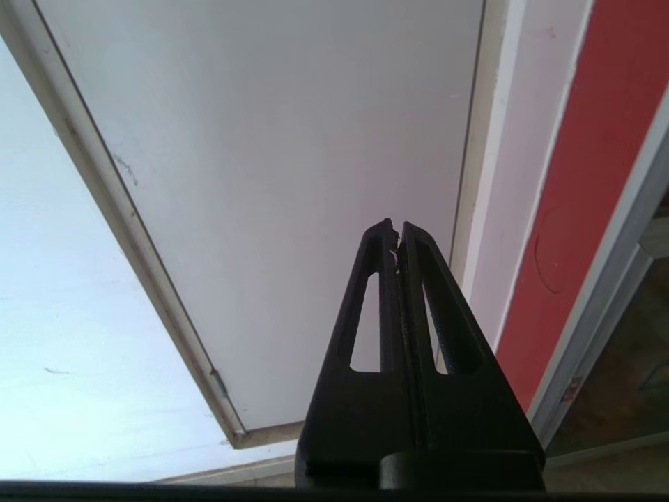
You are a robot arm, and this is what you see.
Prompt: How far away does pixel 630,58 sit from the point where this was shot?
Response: 47.8 cm

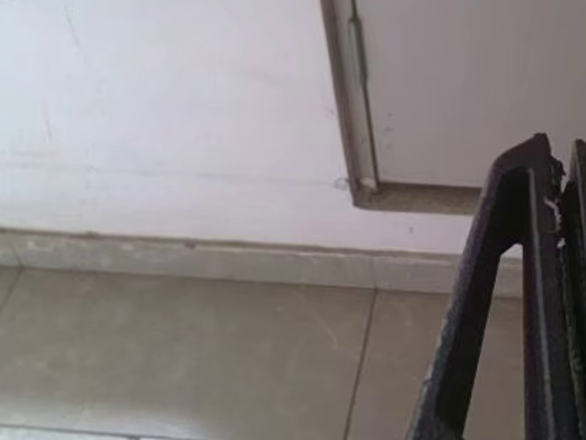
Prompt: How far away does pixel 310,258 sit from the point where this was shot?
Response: 146.5 cm

